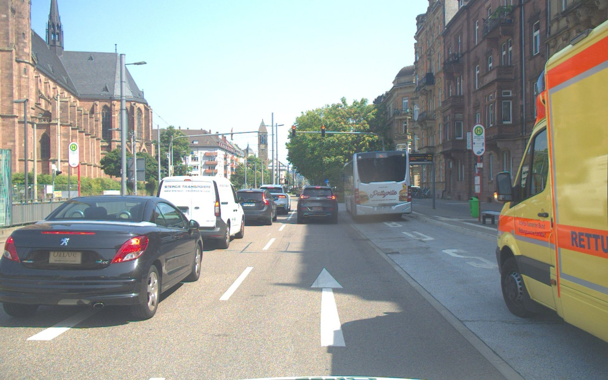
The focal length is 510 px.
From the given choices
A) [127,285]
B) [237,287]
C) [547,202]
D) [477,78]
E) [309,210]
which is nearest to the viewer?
[547,202]

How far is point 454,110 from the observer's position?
44.2 metres

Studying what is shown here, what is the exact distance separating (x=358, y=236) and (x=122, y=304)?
38.7 feet

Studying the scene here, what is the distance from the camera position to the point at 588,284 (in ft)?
13.9

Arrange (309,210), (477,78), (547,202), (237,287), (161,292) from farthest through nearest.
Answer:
1. (477,78)
2. (309,210)
3. (237,287)
4. (161,292)
5. (547,202)

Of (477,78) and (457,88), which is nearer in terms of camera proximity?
(477,78)

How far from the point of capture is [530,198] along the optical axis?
5684 millimetres

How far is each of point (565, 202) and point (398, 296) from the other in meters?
3.36

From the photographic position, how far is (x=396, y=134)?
77281 millimetres

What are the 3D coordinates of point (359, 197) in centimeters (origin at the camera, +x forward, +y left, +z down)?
(2259, -225, 45)

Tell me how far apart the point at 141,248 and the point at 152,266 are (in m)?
0.23

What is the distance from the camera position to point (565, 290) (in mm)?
4686

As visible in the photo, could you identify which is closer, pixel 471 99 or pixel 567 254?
pixel 567 254

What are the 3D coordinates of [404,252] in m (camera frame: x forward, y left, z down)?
(12.32, -2.30, 1.51)

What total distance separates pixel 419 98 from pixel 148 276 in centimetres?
6002

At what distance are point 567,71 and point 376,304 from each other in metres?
3.87

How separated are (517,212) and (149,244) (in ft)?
14.1

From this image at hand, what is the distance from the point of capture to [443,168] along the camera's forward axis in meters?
51.7

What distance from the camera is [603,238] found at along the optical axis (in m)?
3.95

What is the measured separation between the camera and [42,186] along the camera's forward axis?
208 feet

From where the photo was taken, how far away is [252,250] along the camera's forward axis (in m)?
12.8

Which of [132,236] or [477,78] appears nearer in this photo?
[132,236]

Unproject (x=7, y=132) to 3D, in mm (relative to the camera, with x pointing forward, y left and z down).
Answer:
(73518, 43390, -7459)
